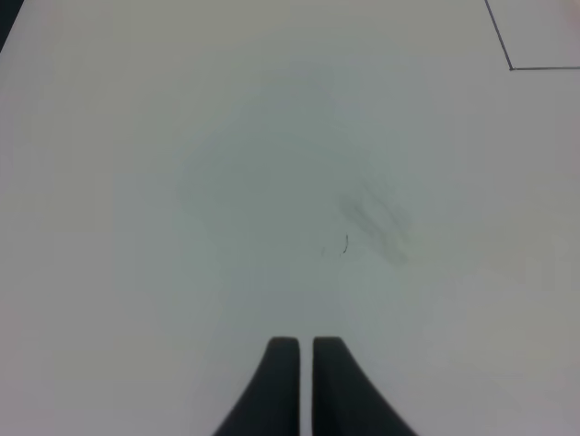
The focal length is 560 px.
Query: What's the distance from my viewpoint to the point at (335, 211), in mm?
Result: 394 millimeters or so.
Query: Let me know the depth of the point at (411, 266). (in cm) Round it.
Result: The camera is 37 centimeters from the point at (411, 266).
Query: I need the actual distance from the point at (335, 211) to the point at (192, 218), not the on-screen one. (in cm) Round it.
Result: It comes to 10 centimeters.
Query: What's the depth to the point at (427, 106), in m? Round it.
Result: Somewhere near 0.45 meters.
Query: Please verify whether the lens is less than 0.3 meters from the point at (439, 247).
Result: no
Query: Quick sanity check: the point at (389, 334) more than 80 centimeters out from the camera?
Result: no
